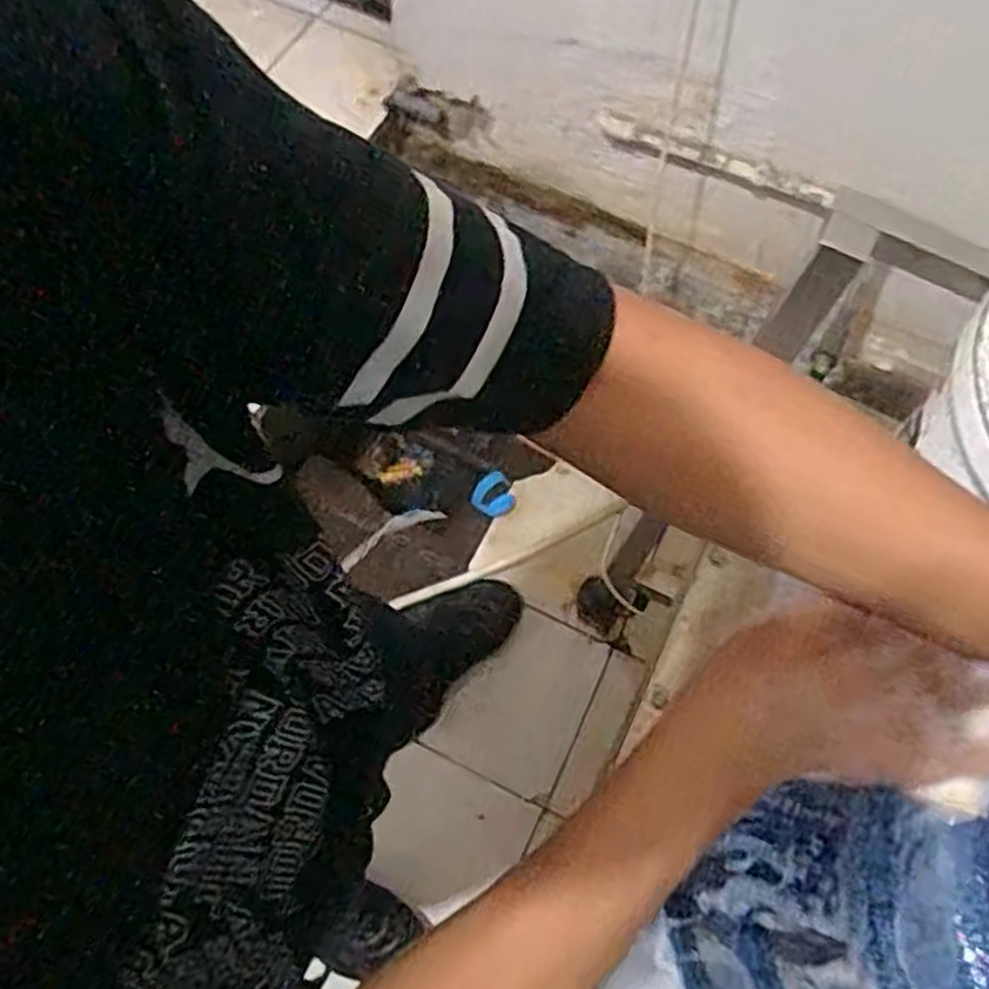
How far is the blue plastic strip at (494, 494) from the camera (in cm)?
161.8
